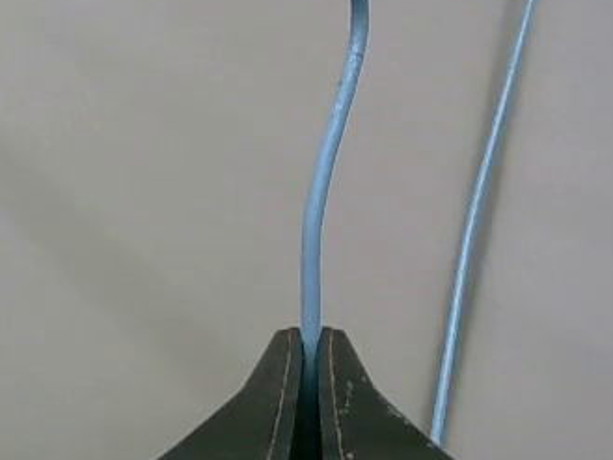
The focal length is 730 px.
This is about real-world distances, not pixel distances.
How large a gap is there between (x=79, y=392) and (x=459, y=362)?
499 millimetres

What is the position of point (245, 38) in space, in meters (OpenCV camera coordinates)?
(-0.061, -0.191, 0.735)

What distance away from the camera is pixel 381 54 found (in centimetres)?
82.9

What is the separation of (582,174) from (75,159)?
541 mm

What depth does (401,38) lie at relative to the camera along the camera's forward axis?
2.737 ft

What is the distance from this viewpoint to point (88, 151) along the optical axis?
2.288 ft

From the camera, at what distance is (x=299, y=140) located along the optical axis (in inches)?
31.28

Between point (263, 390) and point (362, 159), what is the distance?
758mm

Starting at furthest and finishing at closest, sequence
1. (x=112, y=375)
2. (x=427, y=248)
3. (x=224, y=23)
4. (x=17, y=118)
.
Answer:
1. (x=427, y=248)
2. (x=112, y=375)
3. (x=224, y=23)
4. (x=17, y=118)

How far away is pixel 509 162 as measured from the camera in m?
0.92

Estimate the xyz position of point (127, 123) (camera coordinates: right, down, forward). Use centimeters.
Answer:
(-17.2, -10.2, 70.6)

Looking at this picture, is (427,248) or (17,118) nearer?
(17,118)

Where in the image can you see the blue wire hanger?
(341, 88)

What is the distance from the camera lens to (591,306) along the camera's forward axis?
0.79 meters

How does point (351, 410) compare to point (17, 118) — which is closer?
point (351, 410)

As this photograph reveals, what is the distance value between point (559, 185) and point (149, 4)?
0.49 meters

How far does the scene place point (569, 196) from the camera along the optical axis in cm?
82.7

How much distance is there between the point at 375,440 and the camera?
8.8cm
